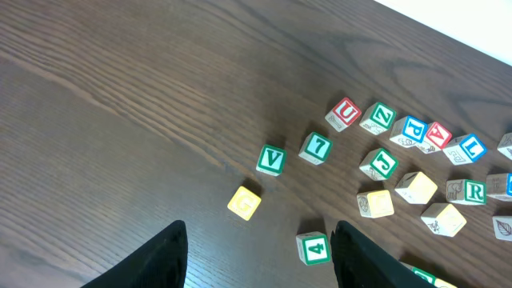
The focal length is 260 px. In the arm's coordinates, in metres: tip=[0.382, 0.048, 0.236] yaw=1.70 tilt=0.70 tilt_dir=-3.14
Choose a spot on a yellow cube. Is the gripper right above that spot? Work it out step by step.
Yellow cube: at (244, 202)
Spot straight below the gripper: (237, 216)
Error right in the picture ≈ 0.008 m
Error up in the picture ≈ 0.015 m
Picture right, in the arm's axes = (cos(yaw), sin(yaw)) = (cos(1.70), sin(1.70)) = (-0.129, 0.992)
Picture up, in the arm's axes = (-sin(yaw), cos(yaw)) = (-0.992, -0.129)
Move = error right * picture right + error up * picture up = 0.008 * (-0.129, 0.992) + 0.015 * (-0.992, -0.129) = (-0.016, 0.006) m
Target = tip + move = (0.382, 0.048) + (-0.016, 0.006) = (0.366, 0.054) m
Length of the move = sqrt((-0.016)^2 + 0.006^2) = 0.017 m
Lined up (within 0.02 m)? 0.017 < 0.02, so yes
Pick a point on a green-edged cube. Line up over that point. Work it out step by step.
Green-edged cube: at (315, 150)
Spot straight below the gripper: (237, 216)
Error right in the picture ≈ 0.095 m
Error up in the picture ≈ 0.078 m
Picture right, in the arm's axes = (cos(yaw), sin(yaw)) = (cos(1.70), sin(1.70)) = (-0.129, 0.992)
Picture up, in the arm's axes = (-sin(yaw), cos(yaw)) = (-0.992, -0.129)
Move = error right * picture right + error up * picture up = 0.095 * (-0.129, 0.992) + 0.078 * (-0.992, -0.129) = (-0.090, 0.084) m
Target = tip + move = (0.382, 0.048) + (-0.090, 0.084) = (0.292, 0.132) m
Length of the move = sqrt((-0.090)^2 + 0.084^2) = 0.123 m
Lined up to begin with (within 0.02 m)? 0.123 >= 0.02, so no
